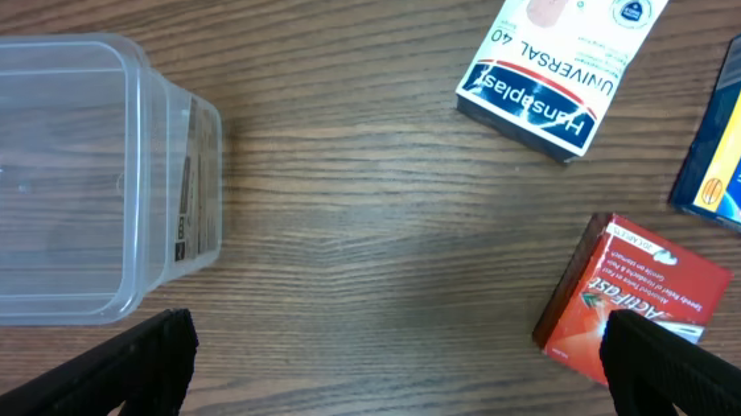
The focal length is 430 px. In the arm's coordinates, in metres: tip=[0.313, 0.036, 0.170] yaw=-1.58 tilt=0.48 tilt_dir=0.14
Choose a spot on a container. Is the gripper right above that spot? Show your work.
Container: at (98, 186)
Spot straight below the gripper: (414, 243)
Offset right in the image ≈ -0.222 m
Offset up in the image ≈ 0.034 m
Image right, in the arm's axes = (cos(yaw), sin(yaw)) = (cos(-1.58), sin(-1.58)) = (-0.009, -1.000)
Image up, in the arm's axes = (-sin(yaw), cos(yaw)) = (1.000, -0.009)
Move = offset right × image right + offset up × image up = -0.222 × (-0.009, -1.000) + 0.034 × (1.000, -0.009) = (0.036, 0.222) m
Target = tip + move = (0.313, 0.036) + (0.036, 0.222) = (0.349, 0.258) m
Distance to move = √(0.036² + 0.222²) = 0.225 m
Lined up (within 0.02 m)? 0.225 ≥ 0.02, so no
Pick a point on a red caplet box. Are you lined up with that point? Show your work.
Red caplet box: at (632, 271)
Spot straight below the gripper: (414, 243)
Offset right in the image ≈ 0.118 m
Offset up in the image ≈ -0.009 m
Image right, in the arm's axes = (cos(yaw), sin(yaw)) = (cos(-1.58), sin(-1.58)) = (-0.009, -1.000)
Image up, in the arm's axes = (-sin(yaw), cos(yaw)) = (1.000, -0.009)
Move = offset right × image right + offset up × image up = 0.118 × (-0.009, -1.000) + (-0.009) × (1.000, -0.009) = (-0.010, -0.118) m
Target = tip + move = (0.313, 0.036) + (-0.010, -0.118) = (0.303, -0.082) m
Distance to move = √((-0.010)² + (-0.118)²) = 0.118 m
Lined up (within 0.02 m)? 0.118 ≥ 0.02, so no
